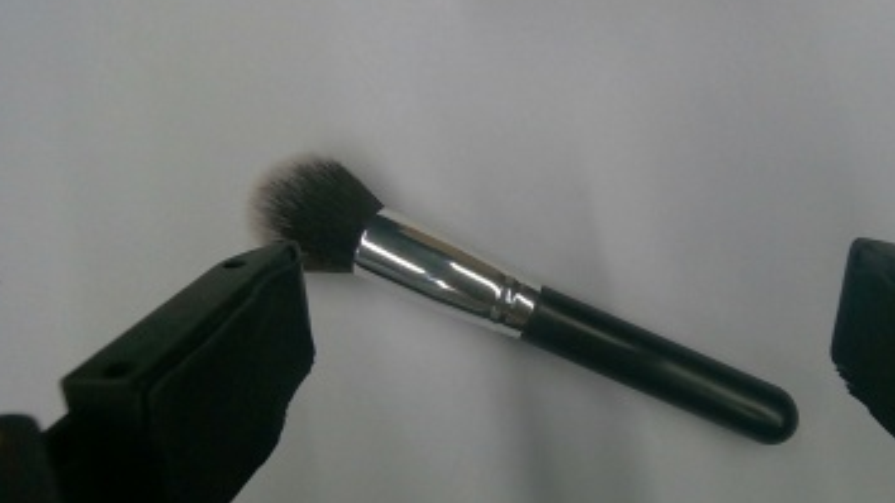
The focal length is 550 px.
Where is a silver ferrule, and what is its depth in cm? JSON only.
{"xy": [403, 256], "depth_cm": 15.2}
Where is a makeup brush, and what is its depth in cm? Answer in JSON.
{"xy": [317, 208], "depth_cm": 15.0}
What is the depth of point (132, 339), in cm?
6.2
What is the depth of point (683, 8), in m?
0.179
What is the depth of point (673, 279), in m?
0.169
